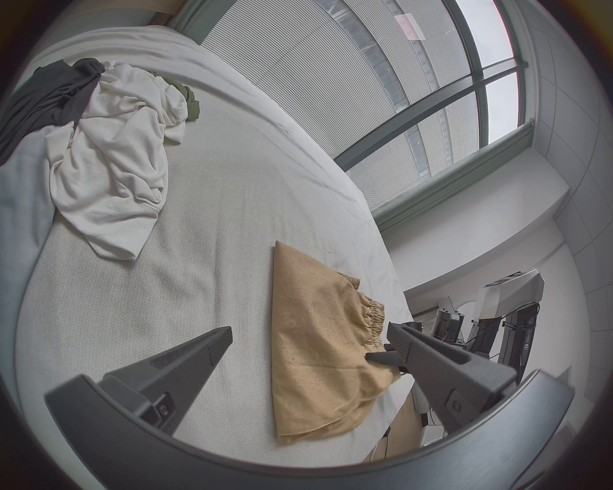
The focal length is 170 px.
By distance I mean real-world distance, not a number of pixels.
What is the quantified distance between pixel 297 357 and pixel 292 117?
1322 mm

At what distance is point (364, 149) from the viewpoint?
1181mm

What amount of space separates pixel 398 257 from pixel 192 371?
82.60 inches

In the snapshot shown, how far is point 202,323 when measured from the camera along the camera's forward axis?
0.426ft

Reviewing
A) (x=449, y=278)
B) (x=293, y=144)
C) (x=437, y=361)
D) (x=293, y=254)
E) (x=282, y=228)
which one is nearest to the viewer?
(x=437, y=361)

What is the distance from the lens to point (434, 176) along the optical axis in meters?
1.372

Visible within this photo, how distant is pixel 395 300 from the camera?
26.29 inches

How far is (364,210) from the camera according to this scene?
107.3 cm

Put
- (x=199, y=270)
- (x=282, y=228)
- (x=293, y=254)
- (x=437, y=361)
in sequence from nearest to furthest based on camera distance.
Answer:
1. (x=437, y=361)
2. (x=199, y=270)
3. (x=293, y=254)
4. (x=282, y=228)

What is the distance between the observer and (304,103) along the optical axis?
91.6 centimetres

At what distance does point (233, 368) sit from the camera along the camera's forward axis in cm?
12.9

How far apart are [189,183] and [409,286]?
6.700ft

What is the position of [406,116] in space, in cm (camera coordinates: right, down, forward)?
(78.7, -101.4, 96.9)

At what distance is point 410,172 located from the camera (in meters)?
1.387

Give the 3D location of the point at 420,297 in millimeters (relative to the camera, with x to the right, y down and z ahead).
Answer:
(1523, 696, 1893)

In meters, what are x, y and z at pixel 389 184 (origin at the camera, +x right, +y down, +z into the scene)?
(0.842, -0.612, 1.501)

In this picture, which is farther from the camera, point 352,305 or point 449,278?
point 449,278

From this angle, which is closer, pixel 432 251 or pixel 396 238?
pixel 432 251

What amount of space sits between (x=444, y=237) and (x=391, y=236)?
0.628m

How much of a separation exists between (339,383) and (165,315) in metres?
0.194

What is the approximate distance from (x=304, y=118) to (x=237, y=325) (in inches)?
51.72

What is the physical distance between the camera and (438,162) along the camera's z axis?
1.281 metres
